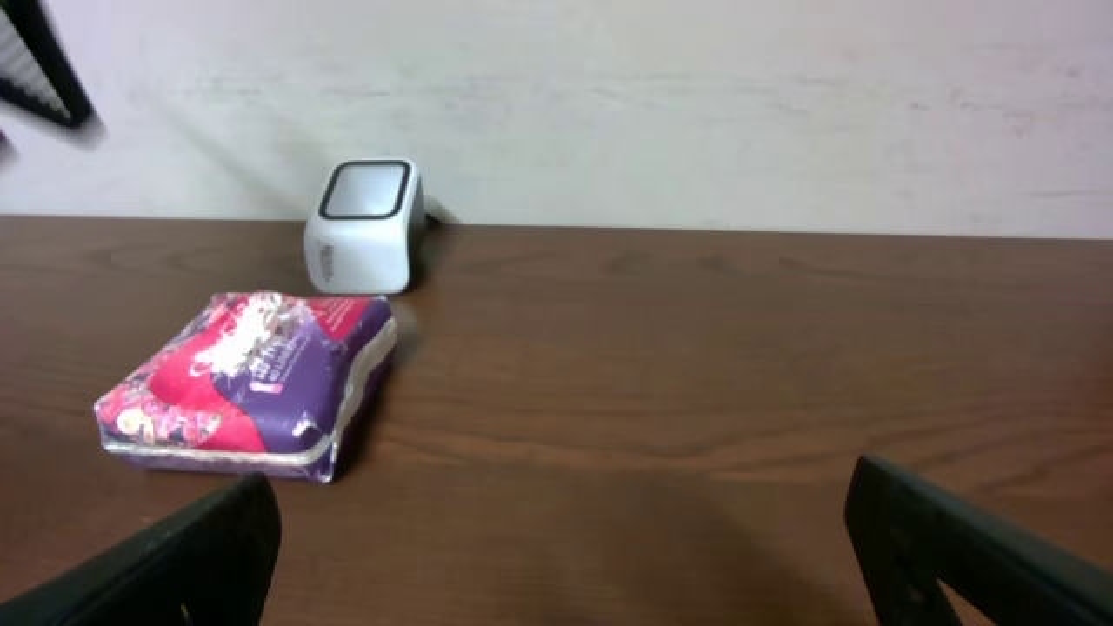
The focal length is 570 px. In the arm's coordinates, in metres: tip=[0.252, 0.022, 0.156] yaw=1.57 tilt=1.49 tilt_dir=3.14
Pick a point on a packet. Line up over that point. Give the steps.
Packet: pixel (244, 383)
Spot straight below the gripper: below the image
Error right in the image ~ -0.167 m
Error up in the image ~ 0.177 m
Image right, in the arm's axes = (cos(yaw), sin(yaw)) = (cos(1.57), sin(1.57)) = (0.001, 1.000)
Image up, in the arm's axes = (-sin(yaw), cos(yaw)) = (-1.000, 0.001)
Move = error right * image right + error up * image up = -0.167 * (0.001, 1.000) + 0.177 * (-1.000, 0.001) = (-0.177, -0.167) m
Target = tip + move = (0.252, 0.022) + (-0.177, -0.167) = (0.075, -0.145) m
Length of the move = sqrt((-0.177)**2 + (-0.167)**2) = 0.243 m
Lined up before moving (within 0.02 m)? 0.243 >= 0.02, so no
